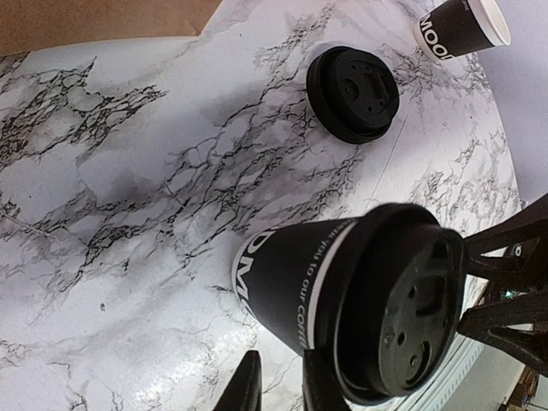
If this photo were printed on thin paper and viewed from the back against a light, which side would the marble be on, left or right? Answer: right
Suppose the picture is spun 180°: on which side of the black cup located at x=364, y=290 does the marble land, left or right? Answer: right
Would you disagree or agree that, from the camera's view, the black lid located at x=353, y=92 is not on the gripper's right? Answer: disagree
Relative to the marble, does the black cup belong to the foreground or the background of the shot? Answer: the foreground
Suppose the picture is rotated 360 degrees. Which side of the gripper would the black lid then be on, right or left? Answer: right
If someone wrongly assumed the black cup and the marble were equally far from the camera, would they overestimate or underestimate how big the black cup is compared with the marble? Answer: overestimate
